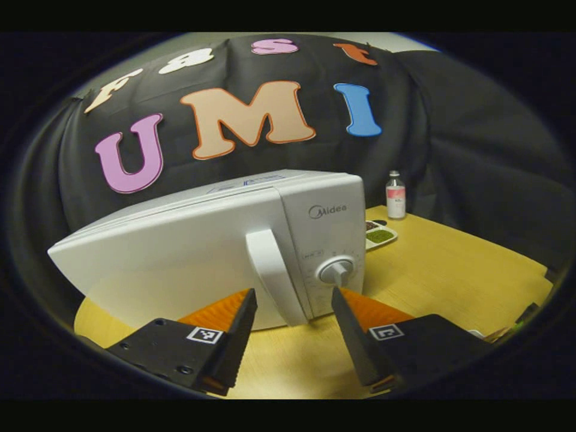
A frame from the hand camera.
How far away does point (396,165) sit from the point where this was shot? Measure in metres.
about 0.537 metres
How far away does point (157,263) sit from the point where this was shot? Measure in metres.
about 0.145 metres
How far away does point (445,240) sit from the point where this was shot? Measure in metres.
about 0.326 metres
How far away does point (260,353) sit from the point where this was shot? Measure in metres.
about 0.176 metres
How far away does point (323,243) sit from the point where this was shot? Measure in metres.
about 0.166 metres
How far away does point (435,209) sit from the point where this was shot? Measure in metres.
about 0.554 metres
